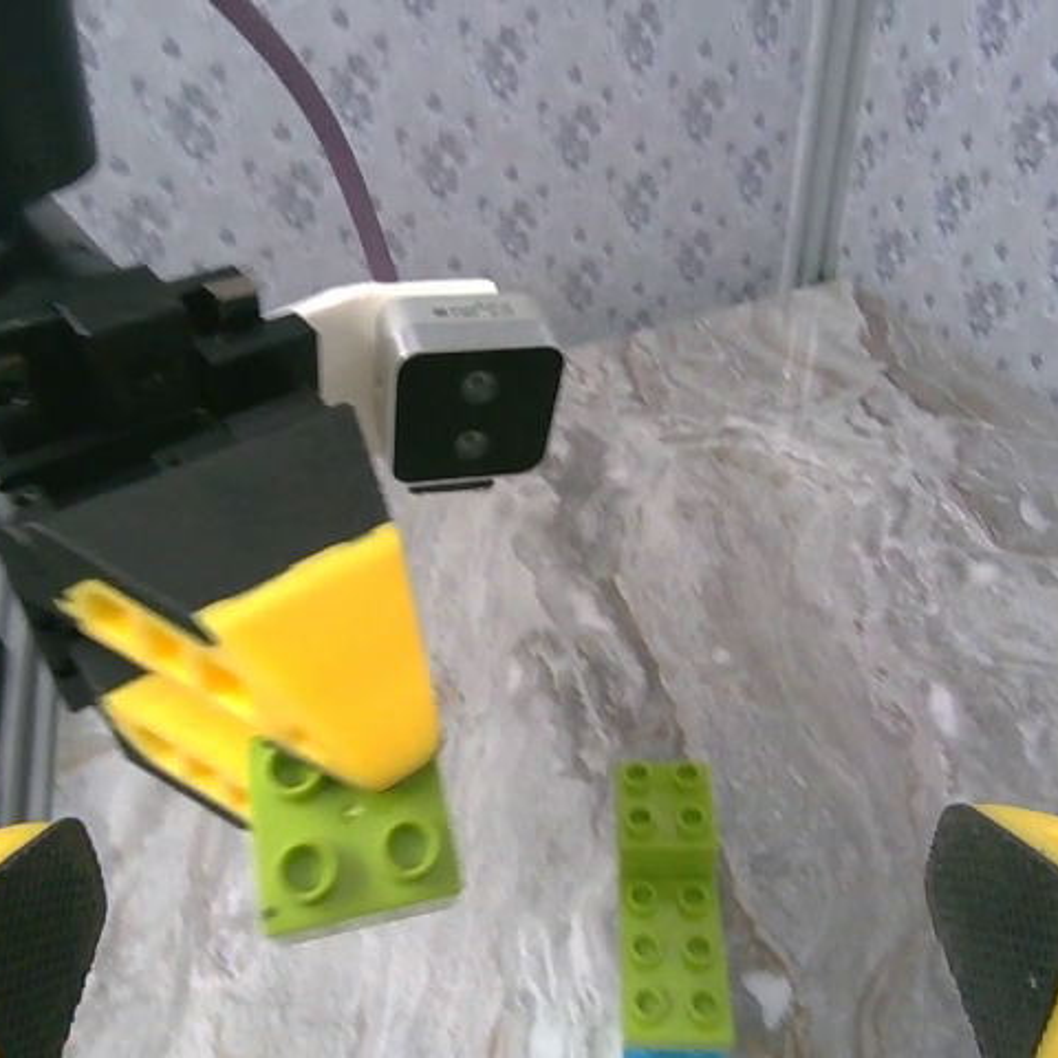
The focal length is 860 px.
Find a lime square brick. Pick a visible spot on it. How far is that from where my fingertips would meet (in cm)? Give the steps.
Where the fingertips would meet: pixel (513, 855), depth ~ 9.3 cm
Lime square brick: pixel (347, 858), depth ~ 13.5 cm
Forward = object depth - fingertip depth = 13.5 - 9.3 = 4.2 cm
Right of the fingertips ~ -2.6 cm
Down from the fingertips ~ 1.6 cm
Straight-line distance = sqrt(forward**2 + right**2 + down**2) = sqrt(4.2**2 + (-2.6)**2 + 1.6**2) = 5.2 cm
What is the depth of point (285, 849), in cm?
13.1
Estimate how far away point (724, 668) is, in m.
0.474
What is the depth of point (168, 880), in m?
0.410
